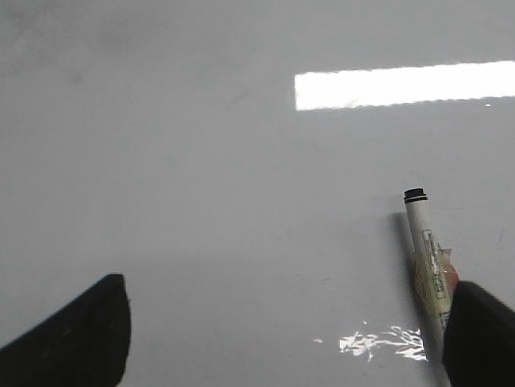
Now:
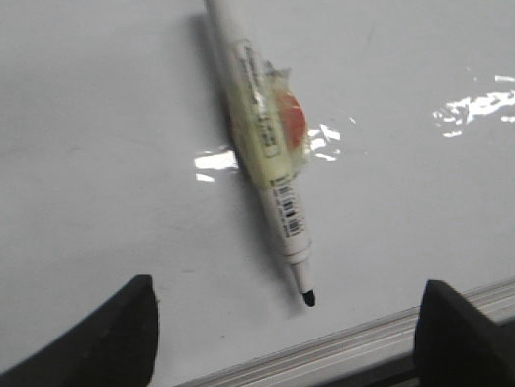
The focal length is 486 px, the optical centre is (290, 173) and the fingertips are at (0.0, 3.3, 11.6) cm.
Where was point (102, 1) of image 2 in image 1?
[348, 202]
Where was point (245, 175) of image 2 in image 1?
[421, 311]
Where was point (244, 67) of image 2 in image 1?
[427, 244]
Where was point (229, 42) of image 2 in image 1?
[420, 230]
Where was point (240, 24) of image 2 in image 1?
[426, 221]
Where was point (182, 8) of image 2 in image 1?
[388, 209]
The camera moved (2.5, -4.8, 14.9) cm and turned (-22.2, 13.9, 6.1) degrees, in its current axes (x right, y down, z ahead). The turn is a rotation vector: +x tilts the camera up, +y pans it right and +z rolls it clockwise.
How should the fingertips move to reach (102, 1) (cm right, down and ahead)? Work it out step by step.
Same point in image 1: (348, 202)
Lens distortion: small
Corrected for the turn = (348, 202) rotated by (22.2, -13.9, -6.1) degrees = (220, 7)
Shift in x = 220 - 102 = 118 px
Pixels from centre = 220 - 290 = -70 px
Depth = (focal length * move right - pixels from centre * move ahead) / shift = (486 * 2.5 - (-70) * 14.9) / 118 = (1215 - (-1043)) / 118 = 2258 / 118 = 19.1 cm
Right of the camera ~ -7.3 cm
Down from the camera ~ -6.7 cm
From the fingertips = (right, down, depth) - fingertips = (-7.3, -6.7, 19.1) - (0.0, 3.3, 11.6) = (-7.3, -10.0, 7.5) cm
Between the fingers? no
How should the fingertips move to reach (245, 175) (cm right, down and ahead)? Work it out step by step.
Same point in image 1: (421, 311)
Lens distortion: small
Corrected for the turn = (421, 311) rotated by (22.2, -13.9, -6.1) degrees = (300, 109)
Shift in y = 109 - 175 = -66 px
Pixels from centre = 109 - 173 = -64 px
Depth = (focal length * move down - pixels from centre * move ahead) / shift = (486 * (-4.8) - (-64) * 14.9) / (-66) = (-2332.8 - (-953.6)) / (-66) = -1379.2 / (-66) = 20.9 cm
Right of the camera = (x - centre x) * depth / focal length = (245 - 290) * 20.9 / 486 = -1.9 cm
Down from the camera = (y - centre y) * depth / focal length = (175 - 173) * 20.9 / 486 = 0.1 cm
From the fingertips = (right, down, depth) - fingertips = (-1.9, 0.1, 20.9) - (0.0, 3.3, 11.6) = (-1.9, -3.2, 9.3) cm
Between the fingers? no
